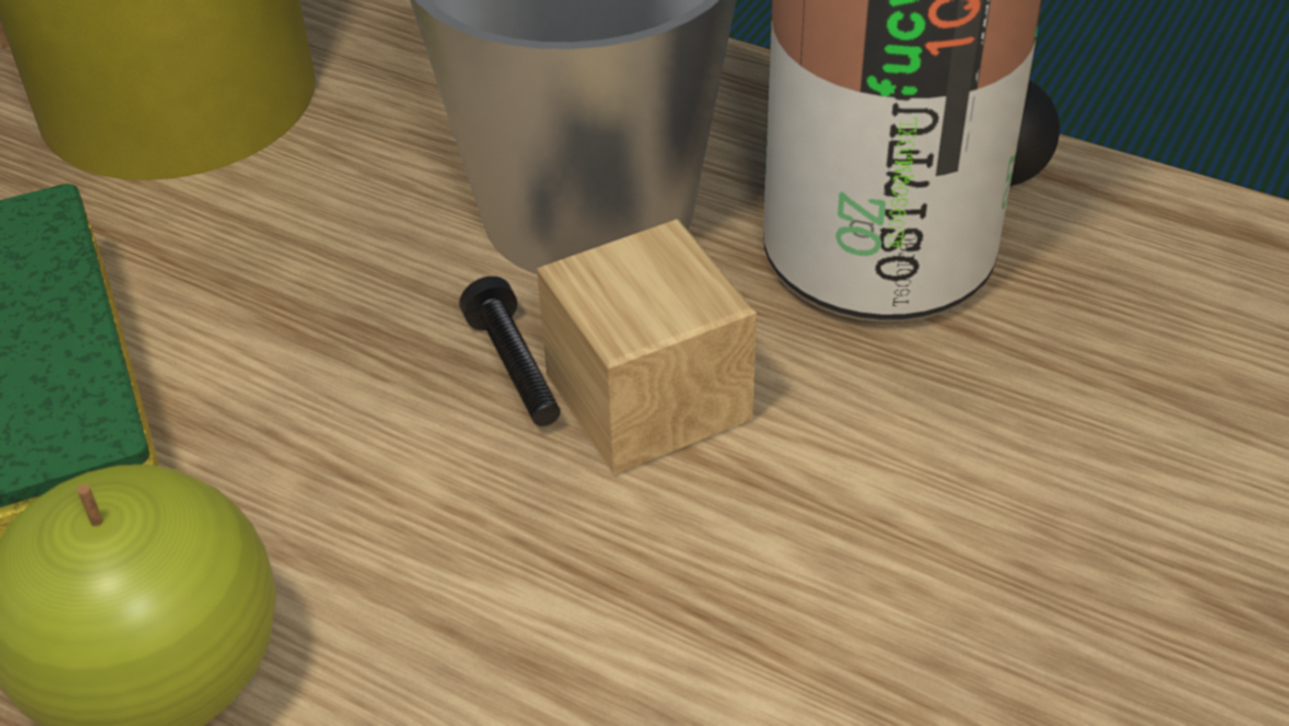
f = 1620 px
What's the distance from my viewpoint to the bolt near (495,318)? 43.2 cm, roughly.
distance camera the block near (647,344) It's about 38.2 cm away.
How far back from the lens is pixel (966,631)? Its depth is about 37.1 cm.
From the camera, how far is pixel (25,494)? Close to 36.8 cm.
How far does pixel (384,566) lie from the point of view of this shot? 38.8 cm or so.
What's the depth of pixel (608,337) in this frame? Pixel (608,337) sits about 38.4 cm away.
